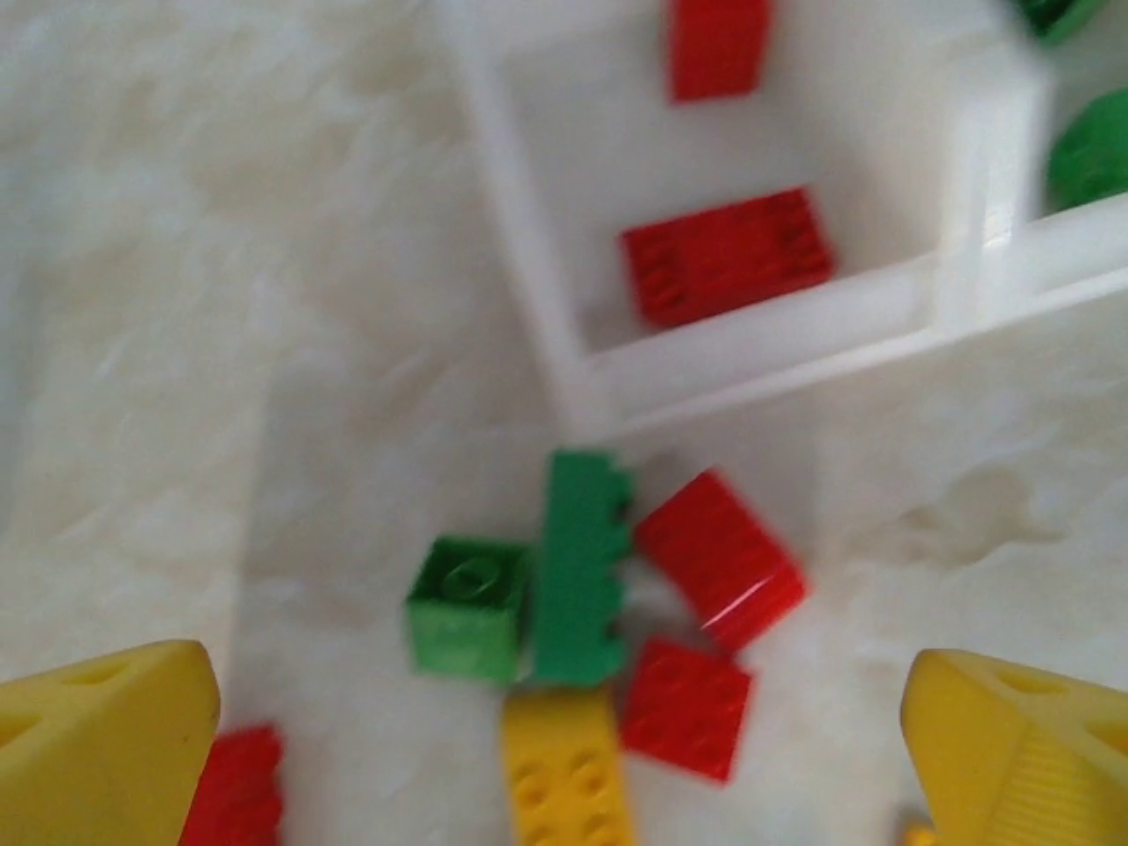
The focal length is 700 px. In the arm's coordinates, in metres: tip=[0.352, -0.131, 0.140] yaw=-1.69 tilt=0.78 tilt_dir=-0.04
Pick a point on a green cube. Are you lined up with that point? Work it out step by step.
Green cube: pixel (467, 608)
Where the gripper would land, going straight down: (583, 672)
Error right in the picture ≈ -0.033 m
Error up in the picture ≈ 0.016 m
Picture right, in the arm's axes = (cos(yaw), sin(yaw)) = (cos(-1.69), sin(-1.69)) = (-0.119, -0.993)
Picture up, in the arm's axes = (-sin(yaw), cos(yaw)) = (0.993, -0.119)
Move = error right × picture right + error up × picture up = -0.033 × (-0.119, -0.993) + 0.016 × (0.993, -0.119) = (0.020, 0.031) m
Target = tip + move = (0.352, -0.131) + (0.020, 0.031) = (0.372, -0.100) m
Length of the move = √(0.020² + 0.031²) = 0.037 m
Lined up (within 0.02 m)? 0.037 ≥ 0.02, so no
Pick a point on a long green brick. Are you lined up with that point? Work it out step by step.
Long green brick: pixel (582, 564)
Where the gripper would land, going straight down: (583, 672)
Error right in the picture ≈ 0.000 m
Error up in the picture ≈ 0.028 m
Picture right, in the arm's axes = (cos(yaw), sin(yaw)) = (cos(-1.69), sin(-1.69)) = (-0.119, -0.993)
Picture up, in the arm's axes = (-sin(yaw), cos(yaw)) = (0.993, -0.119)
Move = error right × picture right + error up × picture up = 0.000 × (-0.119, -0.993) + 0.028 × (0.993, -0.119) = (0.028, -0.003) m
Target = tip + move = (0.352, -0.131) + (0.028, -0.003) = (0.380, -0.134) m
Length of the move = √(0.028² + (-0.003)²) = 0.028 m
Lined up (within 0.02 m)? 0.028 ≥ 0.02, so no
